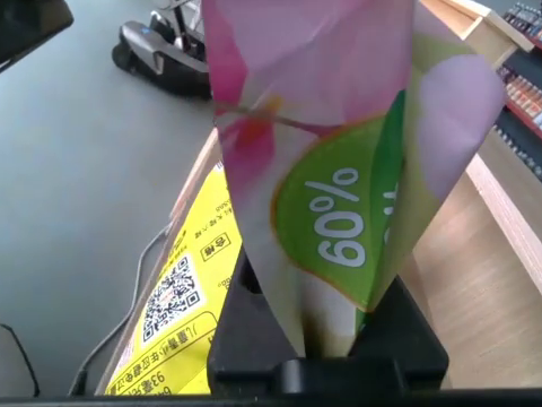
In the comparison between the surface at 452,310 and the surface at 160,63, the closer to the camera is the surface at 452,310.
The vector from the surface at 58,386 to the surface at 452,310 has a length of 969 millimeters.
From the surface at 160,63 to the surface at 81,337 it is 1503 millimeters.
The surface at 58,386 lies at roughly 947 millimeters from the camera.
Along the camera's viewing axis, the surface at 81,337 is 1059 millimeters out.
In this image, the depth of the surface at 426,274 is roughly 745 millimeters.
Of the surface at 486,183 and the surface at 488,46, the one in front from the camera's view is the surface at 486,183.
